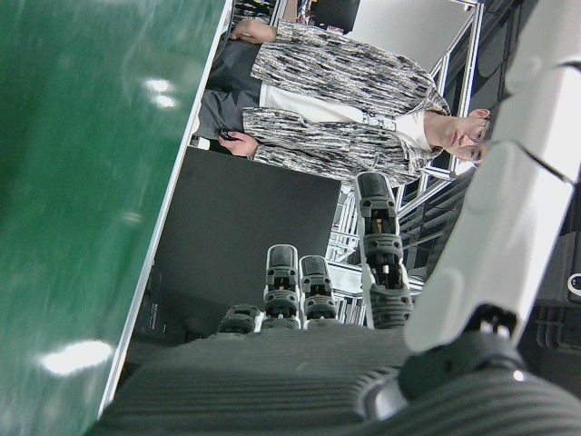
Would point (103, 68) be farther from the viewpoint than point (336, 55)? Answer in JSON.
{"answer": false}
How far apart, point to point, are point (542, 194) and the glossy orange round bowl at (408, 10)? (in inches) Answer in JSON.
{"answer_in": null}
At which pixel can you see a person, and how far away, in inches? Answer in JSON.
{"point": [345, 101], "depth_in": 56.3}
